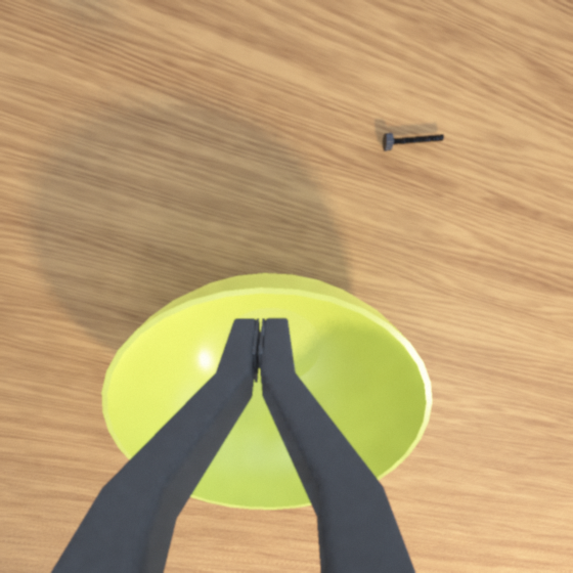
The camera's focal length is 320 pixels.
The gripper is lined up with the bowl near (324,359) once it moves 4.1 cm right and 11.0 cm down.
With respect to the fingers, the bolt near (406,140) is located on the right.
For the fingers to line up with the point at (2,349), the hand should shift 21.9 cm left.
The alignment correction needed for the point at (75,230) in the gripper frame is 12.9 cm left and 0.1 cm up.
To be in line with the point at (163,87), the fingertips should slide 5.7 cm left.
The remaining forward travel before the fingers are even with the point at (75,230) is 10.4 cm.
In the pointing direction, the distance still to close between the jaws and the bolt near (406,140) is 10.3 cm.
Looking down the gripper's axis, the fingertips are behind the bowl near (324,359) by 9.9 cm.
